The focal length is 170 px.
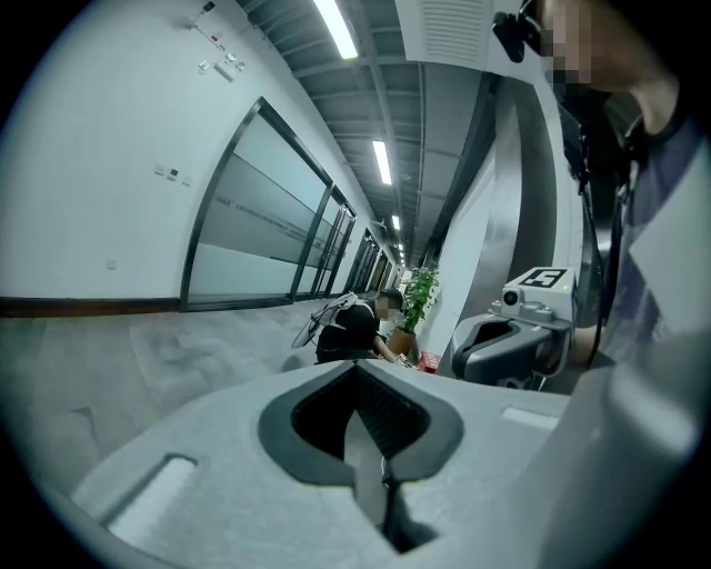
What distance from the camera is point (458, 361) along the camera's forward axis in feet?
0.37

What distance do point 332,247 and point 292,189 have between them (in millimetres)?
1918

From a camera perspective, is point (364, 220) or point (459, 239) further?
point (364, 220)

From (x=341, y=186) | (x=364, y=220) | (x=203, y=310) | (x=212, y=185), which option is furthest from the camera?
(x=364, y=220)

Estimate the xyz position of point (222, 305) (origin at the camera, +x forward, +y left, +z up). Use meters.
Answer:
(1.843, 1.772, -0.356)

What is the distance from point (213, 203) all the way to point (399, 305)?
7.233 ft

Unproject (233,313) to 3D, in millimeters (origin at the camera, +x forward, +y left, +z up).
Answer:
(1905, 1641, -478)

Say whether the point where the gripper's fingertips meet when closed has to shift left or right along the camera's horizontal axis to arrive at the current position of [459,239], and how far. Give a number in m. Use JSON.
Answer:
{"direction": "right", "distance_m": 1.793}

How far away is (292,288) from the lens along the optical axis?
10.657ft

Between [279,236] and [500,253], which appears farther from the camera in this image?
[279,236]

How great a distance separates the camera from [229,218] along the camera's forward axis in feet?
5.50

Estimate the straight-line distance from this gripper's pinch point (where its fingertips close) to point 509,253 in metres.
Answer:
0.83

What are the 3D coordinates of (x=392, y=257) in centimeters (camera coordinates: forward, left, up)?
(565.4, -121.4, 72.0)

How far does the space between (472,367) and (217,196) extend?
92.21 inches

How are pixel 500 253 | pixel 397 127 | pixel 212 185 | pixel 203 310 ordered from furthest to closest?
pixel 397 127, pixel 203 310, pixel 212 185, pixel 500 253

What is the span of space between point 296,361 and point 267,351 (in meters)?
0.32

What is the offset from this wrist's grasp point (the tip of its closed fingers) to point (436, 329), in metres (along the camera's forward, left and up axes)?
(2.143, -1.138, -0.698)

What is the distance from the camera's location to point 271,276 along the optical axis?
265.8 cm

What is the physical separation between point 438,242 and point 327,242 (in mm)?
3864

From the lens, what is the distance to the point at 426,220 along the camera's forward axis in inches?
174.54

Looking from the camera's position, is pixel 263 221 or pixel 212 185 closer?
pixel 212 185

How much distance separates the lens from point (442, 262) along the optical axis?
138.59 inches

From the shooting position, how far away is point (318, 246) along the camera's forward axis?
3658 mm

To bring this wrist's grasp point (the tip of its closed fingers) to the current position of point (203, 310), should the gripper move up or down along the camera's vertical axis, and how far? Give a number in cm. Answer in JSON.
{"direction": "down", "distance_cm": 33.4}

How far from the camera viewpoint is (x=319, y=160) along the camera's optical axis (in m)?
2.66

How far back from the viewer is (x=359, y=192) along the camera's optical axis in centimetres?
455.5

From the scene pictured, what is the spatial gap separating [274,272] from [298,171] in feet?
5.73
